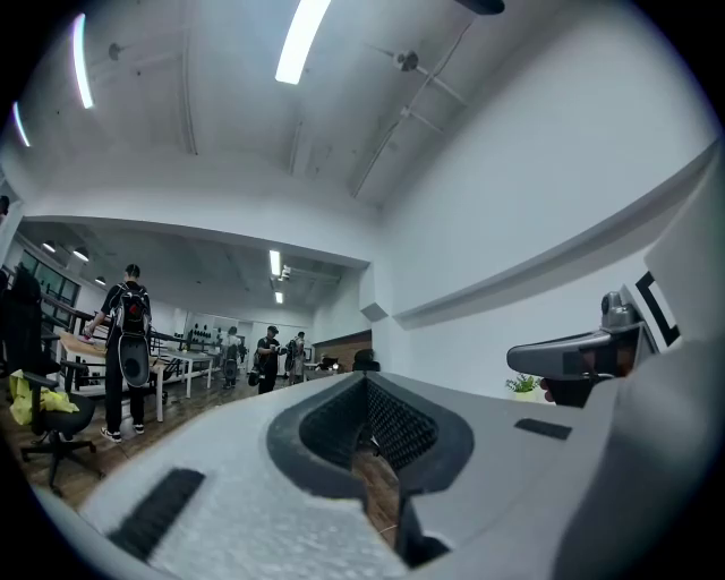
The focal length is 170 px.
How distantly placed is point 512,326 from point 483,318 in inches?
8.20

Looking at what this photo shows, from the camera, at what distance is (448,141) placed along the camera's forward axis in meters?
1.280

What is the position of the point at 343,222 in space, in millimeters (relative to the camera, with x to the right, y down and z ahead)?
(-247, -840, 2075)

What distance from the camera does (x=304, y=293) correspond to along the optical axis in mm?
5186

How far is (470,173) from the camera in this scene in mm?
1046

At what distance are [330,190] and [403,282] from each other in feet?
5.448

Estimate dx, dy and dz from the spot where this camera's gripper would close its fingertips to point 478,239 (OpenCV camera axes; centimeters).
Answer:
(74.3, -37.5, 85.9)

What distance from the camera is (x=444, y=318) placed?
4.286 ft

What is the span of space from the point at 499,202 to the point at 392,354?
1515 millimetres

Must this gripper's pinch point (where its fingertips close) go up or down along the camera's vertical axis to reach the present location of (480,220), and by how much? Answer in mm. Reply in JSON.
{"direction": "up", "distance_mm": 509}

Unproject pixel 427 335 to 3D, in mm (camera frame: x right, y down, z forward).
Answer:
(575, 423, 1447)

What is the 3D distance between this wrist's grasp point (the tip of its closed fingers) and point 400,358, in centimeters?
166.6

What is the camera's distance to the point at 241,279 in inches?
185.44

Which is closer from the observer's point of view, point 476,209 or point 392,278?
point 476,209

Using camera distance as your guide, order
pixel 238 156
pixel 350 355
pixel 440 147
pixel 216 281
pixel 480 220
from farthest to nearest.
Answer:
pixel 216 281 > pixel 350 355 > pixel 238 156 > pixel 440 147 > pixel 480 220

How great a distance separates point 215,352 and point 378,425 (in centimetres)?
594.5

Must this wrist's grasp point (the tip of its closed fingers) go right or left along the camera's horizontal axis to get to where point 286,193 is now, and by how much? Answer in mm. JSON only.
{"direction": "left", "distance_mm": 965}

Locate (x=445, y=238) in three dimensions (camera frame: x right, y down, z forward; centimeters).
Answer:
(65.0, -39.8, 124.4)

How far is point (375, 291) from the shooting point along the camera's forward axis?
5.942 feet

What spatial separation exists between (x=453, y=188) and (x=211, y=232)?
231.4 centimetres

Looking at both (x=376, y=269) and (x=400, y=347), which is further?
(x=376, y=269)

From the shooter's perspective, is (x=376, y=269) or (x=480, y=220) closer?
(x=480, y=220)

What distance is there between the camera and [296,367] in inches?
150.49

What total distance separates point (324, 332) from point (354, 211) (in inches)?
131.84

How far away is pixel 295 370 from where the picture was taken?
3.800 metres

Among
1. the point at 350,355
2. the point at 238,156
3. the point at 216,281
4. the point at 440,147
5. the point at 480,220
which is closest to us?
the point at 480,220

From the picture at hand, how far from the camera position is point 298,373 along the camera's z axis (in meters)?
3.811
